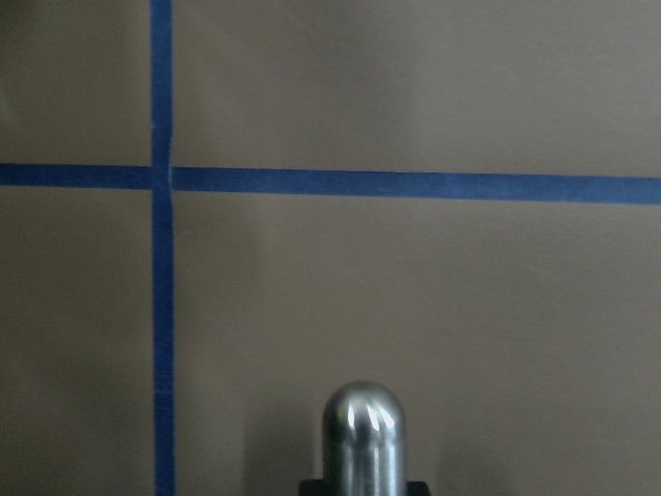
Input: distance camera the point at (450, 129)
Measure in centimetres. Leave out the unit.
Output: 18.1
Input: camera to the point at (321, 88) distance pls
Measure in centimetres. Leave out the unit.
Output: 18.8
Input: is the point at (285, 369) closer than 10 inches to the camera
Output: yep
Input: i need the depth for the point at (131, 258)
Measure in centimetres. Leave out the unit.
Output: 20.7
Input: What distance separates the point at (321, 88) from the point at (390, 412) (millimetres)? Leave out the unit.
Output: 122
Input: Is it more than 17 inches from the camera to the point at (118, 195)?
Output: nope
